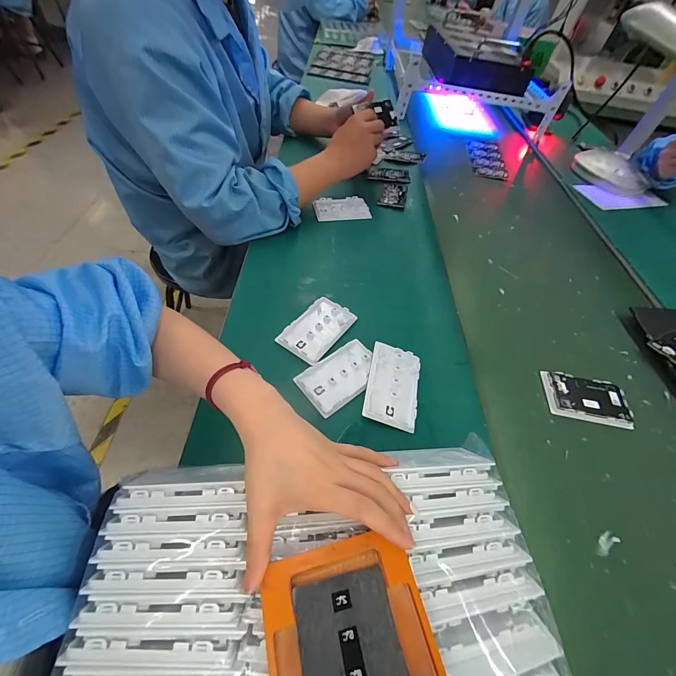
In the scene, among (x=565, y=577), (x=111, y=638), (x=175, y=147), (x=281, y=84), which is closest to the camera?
(x=111, y=638)

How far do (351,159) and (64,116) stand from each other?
1563 millimetres

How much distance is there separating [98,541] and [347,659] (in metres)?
0.19

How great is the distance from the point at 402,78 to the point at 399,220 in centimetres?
41.8

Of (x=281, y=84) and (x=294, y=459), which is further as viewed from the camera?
(x=281, y=84)

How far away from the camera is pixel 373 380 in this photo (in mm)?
383

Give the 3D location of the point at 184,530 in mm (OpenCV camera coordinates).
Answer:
(-118, 148, 248)

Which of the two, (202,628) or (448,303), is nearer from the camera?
(202,628)

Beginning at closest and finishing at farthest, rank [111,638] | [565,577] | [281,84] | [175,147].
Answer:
1. [111,638]
2. [565,577]
3. [175,147]
4. [281,84]

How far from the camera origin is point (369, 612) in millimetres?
223

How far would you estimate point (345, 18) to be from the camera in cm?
98.2

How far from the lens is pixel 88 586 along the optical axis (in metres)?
0.22

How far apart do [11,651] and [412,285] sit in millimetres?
511

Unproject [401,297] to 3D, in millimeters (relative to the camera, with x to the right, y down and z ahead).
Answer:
(95, -61, 484)

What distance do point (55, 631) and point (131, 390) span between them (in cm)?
16.5

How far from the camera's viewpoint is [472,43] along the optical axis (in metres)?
0.72

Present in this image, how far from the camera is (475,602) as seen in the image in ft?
0.79

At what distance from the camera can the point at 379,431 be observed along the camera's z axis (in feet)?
1.22

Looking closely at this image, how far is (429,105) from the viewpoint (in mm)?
795

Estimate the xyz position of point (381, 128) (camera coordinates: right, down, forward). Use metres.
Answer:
(0.075, -0.362, 0.555)

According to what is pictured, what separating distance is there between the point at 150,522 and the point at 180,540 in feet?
0.09

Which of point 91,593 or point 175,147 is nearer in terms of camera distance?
point 91,593

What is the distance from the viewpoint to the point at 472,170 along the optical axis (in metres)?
0.74
